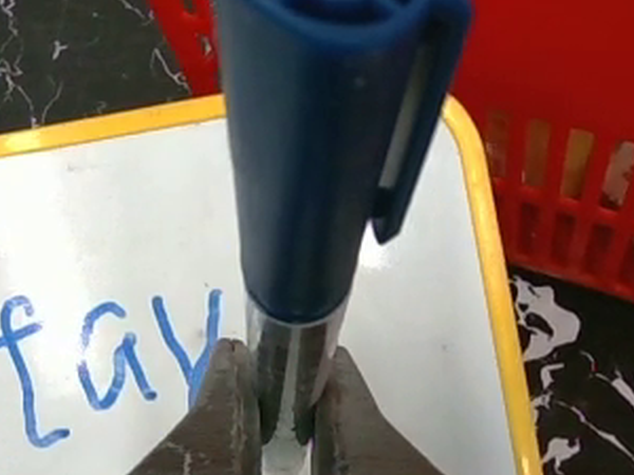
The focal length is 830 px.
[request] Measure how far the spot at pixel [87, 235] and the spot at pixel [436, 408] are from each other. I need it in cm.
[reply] Around 9.4cm
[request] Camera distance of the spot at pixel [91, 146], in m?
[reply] Around 0.207m
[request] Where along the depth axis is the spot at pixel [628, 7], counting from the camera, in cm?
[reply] Around 23.2cm
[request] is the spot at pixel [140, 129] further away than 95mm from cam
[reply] Yes
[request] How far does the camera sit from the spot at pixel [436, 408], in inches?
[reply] Around 7.8in
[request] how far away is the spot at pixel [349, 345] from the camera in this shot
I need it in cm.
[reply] Around 20.1cm
